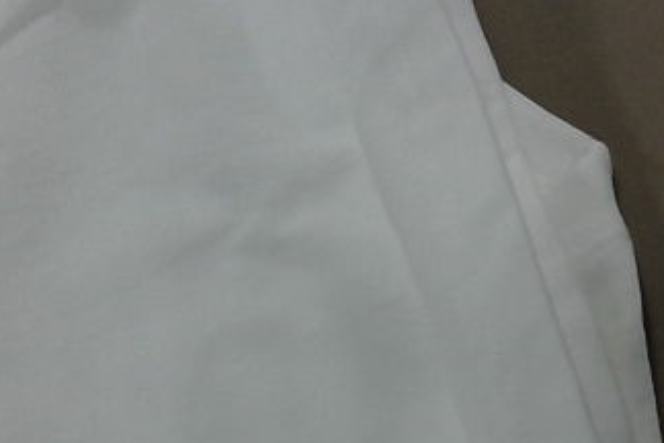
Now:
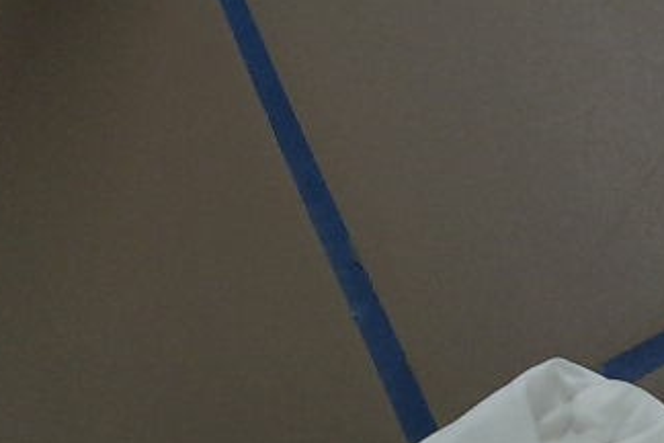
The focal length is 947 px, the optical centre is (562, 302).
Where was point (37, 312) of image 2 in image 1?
out of view
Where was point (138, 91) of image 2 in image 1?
out of view
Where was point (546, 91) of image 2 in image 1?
out of view
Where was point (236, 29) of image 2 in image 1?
out of view
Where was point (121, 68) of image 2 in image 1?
out of view
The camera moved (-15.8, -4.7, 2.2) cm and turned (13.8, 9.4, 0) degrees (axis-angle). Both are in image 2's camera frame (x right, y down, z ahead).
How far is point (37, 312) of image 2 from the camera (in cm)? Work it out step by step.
In image 1: out of view, so can't triangulate
Depth by eye ~ 33.9 cm
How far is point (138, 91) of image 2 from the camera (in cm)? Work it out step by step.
In image 1: out of view, so can't triangulate
Depth by eye ~ 38.2 cm
